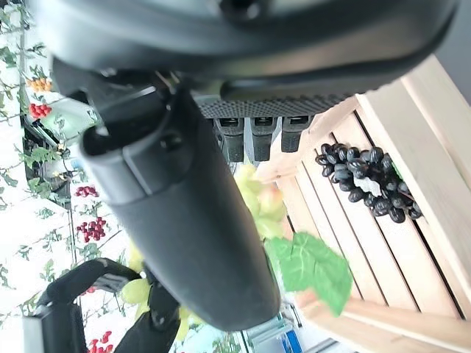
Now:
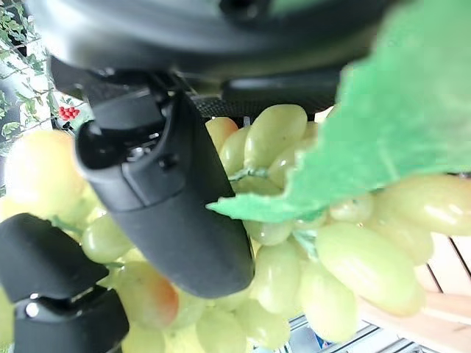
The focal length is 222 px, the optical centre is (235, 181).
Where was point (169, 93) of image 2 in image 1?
on the gripper
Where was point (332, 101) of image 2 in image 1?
on the gripper
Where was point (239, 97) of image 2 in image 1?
on the gripper
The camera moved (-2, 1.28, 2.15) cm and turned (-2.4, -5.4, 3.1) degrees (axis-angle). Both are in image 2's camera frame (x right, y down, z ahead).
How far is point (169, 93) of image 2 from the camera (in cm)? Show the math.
In image 1: it moves with the camera, so can't triangulate
Depth ≈ 5.4 cm
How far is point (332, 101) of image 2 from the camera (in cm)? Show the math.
In image 1: it moves with the camera, so can't triangulate
Depth ≈ 7.1 cm
